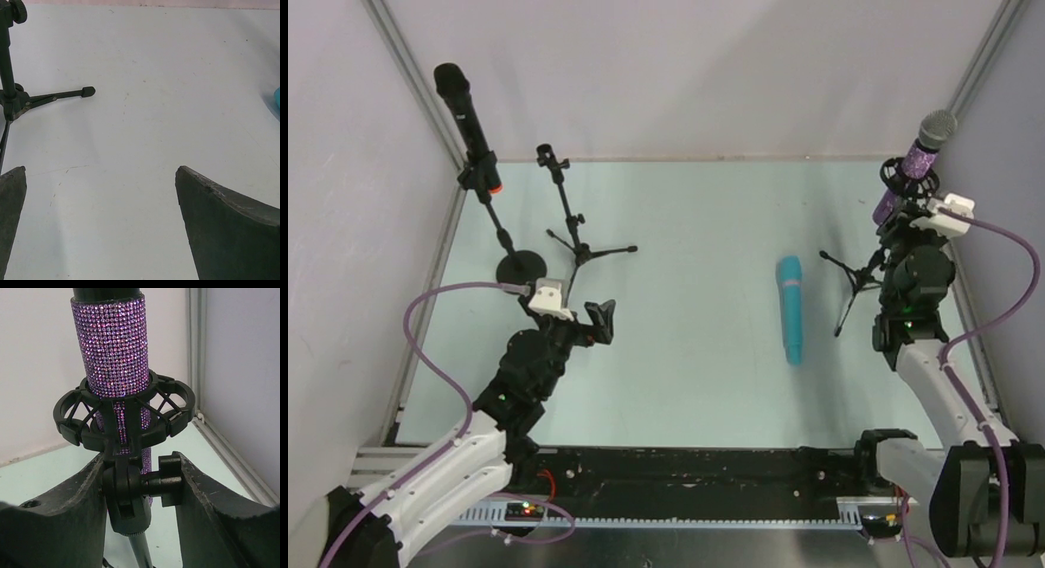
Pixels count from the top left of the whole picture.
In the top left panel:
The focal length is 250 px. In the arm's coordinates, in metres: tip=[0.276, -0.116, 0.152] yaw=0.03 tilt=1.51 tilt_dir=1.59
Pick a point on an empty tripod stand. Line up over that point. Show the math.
Empty tripod stand: at (6, 70)
Going straight down, the gripper lands at: (81, 242)
Offset right in the image ≈ -0.096 m
Offset up in the image ≈ 0.151 m
Image right, in the arm's axes = (cos(yaw), sin(yaw)) = (cos(0.03), sin(0.03)) = (1.000, 0.030)
Image up, in the arm's axes = (-sin(yaw), cos(yaw)) = (-0.030, 1.000)
Move = offset right × image right + offset up × image up = -0.096 × (1.000, 0.030) + 0.151 × (-0.030, 1.000) = (-0.101, 0.148) m
New position = tip + move = (0.276, -0.116) + (-0.101, 0.148) = (0.175, 0.032) m
Length of the move = √((-0.101)² + 0.148²) = 0.179 m
Lined up before the move (within 0.02 m)? 0.179 ≥ 0.02, so no
